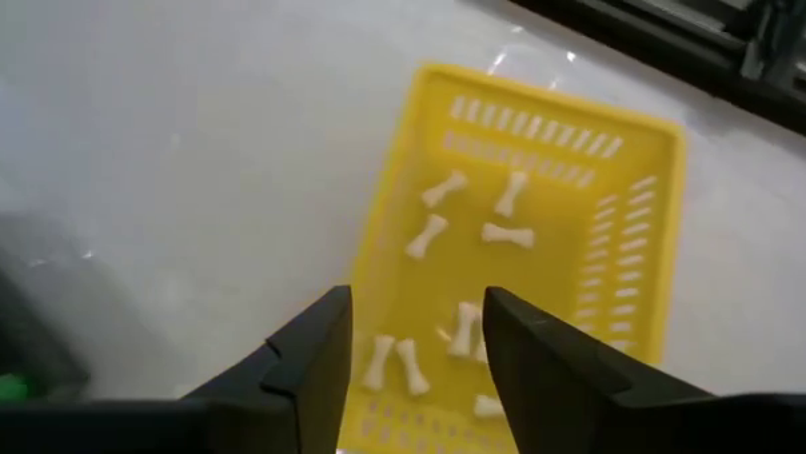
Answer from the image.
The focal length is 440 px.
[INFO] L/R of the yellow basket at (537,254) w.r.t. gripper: Right
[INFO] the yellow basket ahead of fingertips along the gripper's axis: 10.1 cm
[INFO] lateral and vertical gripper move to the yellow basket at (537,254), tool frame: 6.3 cm right; 2.8 cm down
